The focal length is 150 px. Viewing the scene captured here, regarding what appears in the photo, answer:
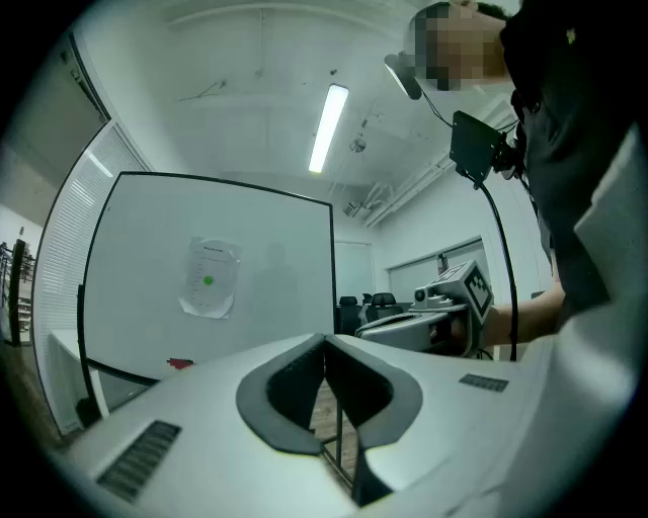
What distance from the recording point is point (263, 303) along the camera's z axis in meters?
0.533

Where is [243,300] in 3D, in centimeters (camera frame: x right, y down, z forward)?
(-28.8, 14.8, 50.2)

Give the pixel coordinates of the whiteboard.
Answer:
(141, 303)

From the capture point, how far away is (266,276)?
0.559 m

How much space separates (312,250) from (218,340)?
0.509m

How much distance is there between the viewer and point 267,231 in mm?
599

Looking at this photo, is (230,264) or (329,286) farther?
(329,286)

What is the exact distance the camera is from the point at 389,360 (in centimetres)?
6.2

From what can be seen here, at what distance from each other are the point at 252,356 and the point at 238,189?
2.313 ft

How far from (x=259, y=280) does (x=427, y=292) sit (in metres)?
0.524

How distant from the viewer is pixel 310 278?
63.7cm

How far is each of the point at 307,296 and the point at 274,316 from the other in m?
0.149

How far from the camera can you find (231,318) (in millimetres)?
469

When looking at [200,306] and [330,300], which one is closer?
[200,306]

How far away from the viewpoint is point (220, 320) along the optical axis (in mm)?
449

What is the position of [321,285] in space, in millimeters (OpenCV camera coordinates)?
(-10, 112, 652)

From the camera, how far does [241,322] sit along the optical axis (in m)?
0.481

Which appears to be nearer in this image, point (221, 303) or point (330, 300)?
point (221, 303)
